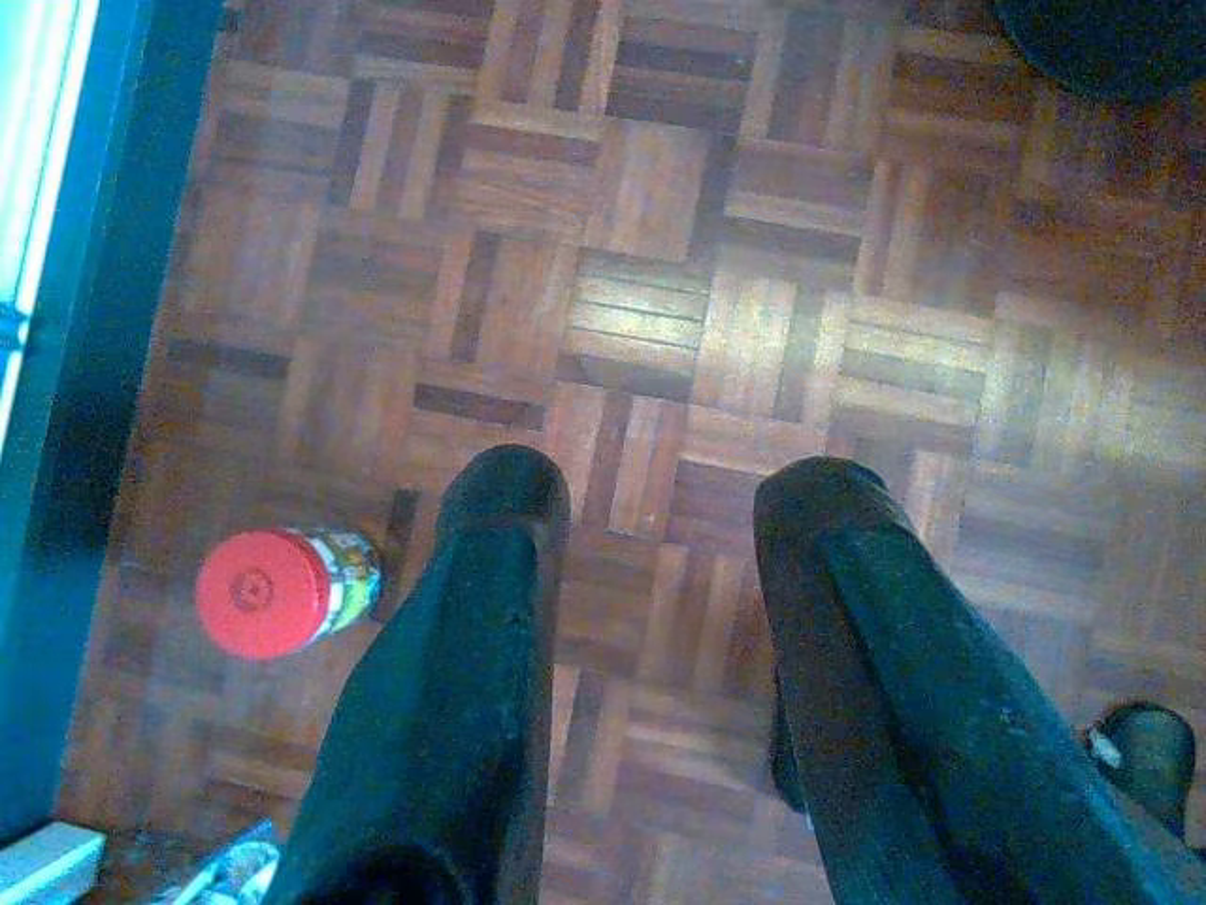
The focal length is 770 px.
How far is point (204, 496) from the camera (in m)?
0.715
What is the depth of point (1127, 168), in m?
0.650
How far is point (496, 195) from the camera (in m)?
0.700
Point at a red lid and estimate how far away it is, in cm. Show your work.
Pixel: (283, 589)
Edges: (196, 595), (326, 595)
Size in pixels = 326 - 196 = 130 px
Physical size ~ 9.3 cm
Depth = focal length * physical size / size in pixels = 770 * 9.3 / 130 = 55.1 cm
